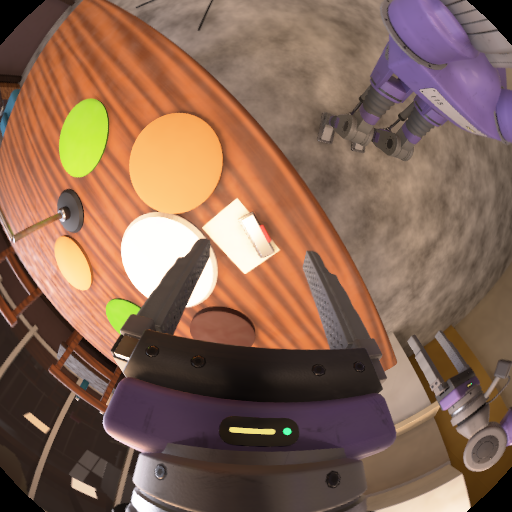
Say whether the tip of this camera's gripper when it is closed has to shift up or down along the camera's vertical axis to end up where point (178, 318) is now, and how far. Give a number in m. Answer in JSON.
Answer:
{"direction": "down", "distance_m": 0.035}

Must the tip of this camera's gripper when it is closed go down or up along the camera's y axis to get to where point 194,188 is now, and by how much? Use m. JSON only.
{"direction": "up", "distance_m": 0.116}

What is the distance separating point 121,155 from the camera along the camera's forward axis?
303 mm

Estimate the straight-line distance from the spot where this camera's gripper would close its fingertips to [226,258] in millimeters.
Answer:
240

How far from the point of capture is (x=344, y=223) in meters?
1.113

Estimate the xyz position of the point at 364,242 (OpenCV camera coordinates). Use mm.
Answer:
(703, -87, 1162)

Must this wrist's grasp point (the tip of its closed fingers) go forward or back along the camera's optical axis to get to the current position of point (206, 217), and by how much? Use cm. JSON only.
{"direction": "forward", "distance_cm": 19.5}

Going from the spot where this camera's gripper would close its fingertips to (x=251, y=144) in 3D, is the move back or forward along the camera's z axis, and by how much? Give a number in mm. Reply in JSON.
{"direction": "forward", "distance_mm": 136}

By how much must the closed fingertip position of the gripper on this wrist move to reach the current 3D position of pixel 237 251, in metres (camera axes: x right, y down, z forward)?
(-0.038, -0.007, 0.223)

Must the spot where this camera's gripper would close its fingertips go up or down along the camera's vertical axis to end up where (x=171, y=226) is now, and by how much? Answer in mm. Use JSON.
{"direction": "up", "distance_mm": 55}

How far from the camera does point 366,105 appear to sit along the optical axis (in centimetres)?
42.5

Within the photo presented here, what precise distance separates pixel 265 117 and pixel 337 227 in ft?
2.463

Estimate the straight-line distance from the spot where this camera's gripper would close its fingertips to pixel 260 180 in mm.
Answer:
209

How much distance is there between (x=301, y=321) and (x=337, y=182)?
2.819ft

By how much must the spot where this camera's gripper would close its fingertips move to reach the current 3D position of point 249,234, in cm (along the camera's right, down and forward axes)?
(-1.3, -3.7, 19.4)

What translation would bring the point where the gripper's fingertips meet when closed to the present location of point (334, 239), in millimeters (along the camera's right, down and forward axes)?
(155, -31, 209)

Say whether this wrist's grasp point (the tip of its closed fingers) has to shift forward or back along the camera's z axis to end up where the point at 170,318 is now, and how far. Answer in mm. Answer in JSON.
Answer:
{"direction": "back", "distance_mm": 83}

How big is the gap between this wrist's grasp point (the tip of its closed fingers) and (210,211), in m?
0.223

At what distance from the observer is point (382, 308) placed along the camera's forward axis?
1.413 meters

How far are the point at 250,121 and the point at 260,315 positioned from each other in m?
0.413
